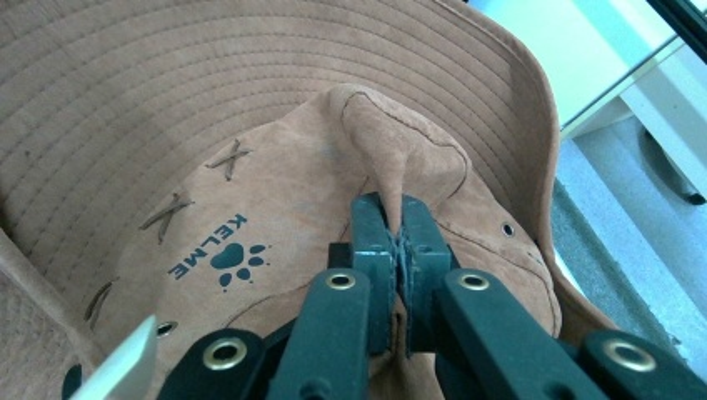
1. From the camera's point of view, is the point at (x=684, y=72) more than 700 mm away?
Yes
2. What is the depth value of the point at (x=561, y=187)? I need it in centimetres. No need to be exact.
143 cm
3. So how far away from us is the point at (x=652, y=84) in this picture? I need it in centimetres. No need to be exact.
114 cm
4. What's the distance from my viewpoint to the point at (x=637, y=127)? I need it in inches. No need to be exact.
67 in
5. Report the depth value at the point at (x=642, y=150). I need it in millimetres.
1636 mm
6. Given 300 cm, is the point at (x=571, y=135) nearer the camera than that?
Yes
